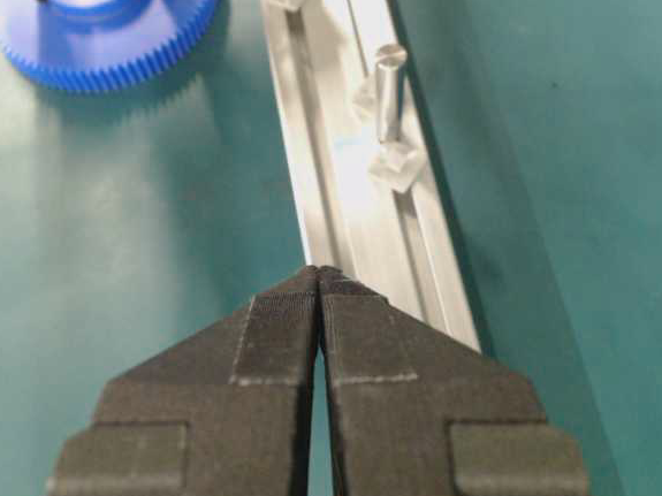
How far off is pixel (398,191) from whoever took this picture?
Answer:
roughly 30.3 centimeters
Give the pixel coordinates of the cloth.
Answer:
not visible
